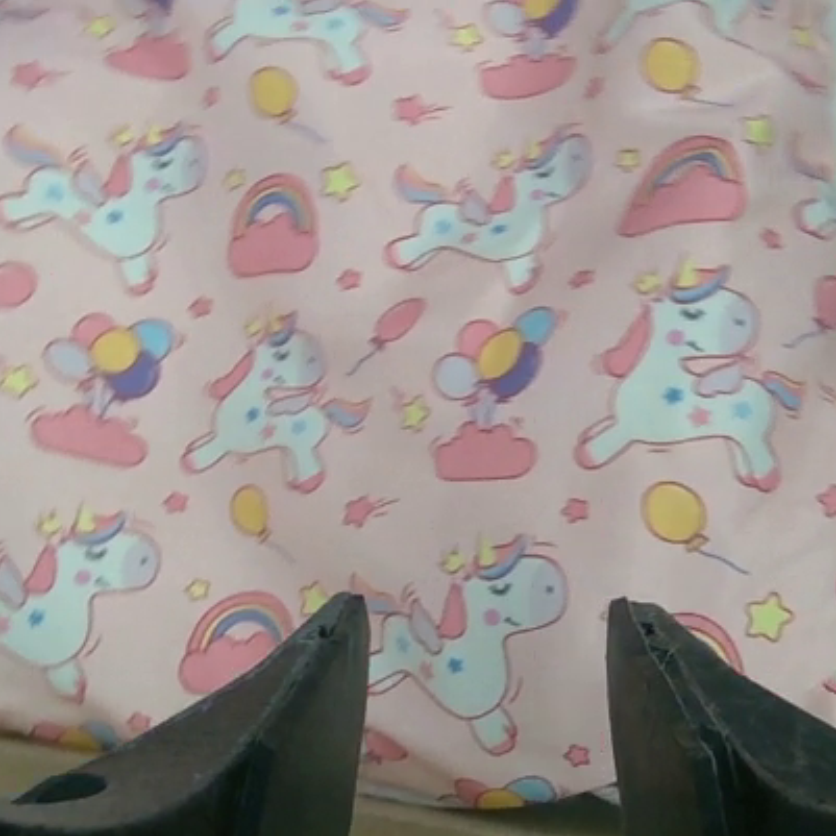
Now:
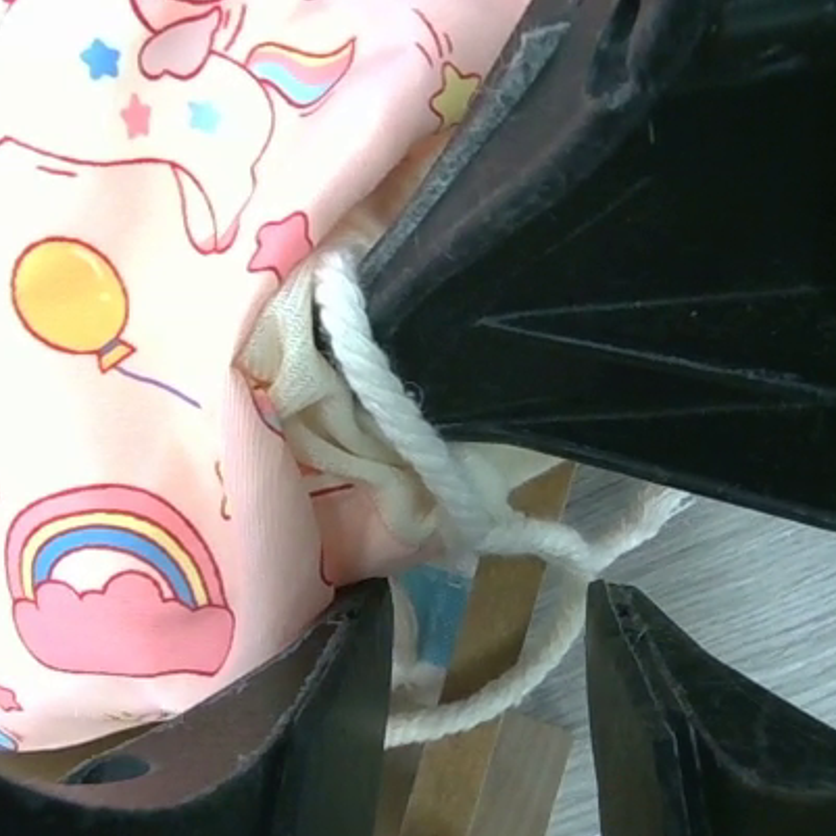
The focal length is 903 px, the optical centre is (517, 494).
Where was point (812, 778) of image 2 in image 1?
on the gripper
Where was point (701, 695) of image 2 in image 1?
on the gripper
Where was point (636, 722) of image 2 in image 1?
on the gripper
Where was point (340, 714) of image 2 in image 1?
on the gripper
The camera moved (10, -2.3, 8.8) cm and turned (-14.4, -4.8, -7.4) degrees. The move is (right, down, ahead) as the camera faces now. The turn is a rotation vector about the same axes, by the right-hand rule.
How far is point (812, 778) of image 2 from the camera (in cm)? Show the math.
Match in image 1: it moves with the camera, so can't triangulate
Estimated depth: about 6.8 cm
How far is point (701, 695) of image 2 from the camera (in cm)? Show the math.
Match in image 1: it moves with the camera, so can't triangulate
Estimated depth: about 9.4 cm
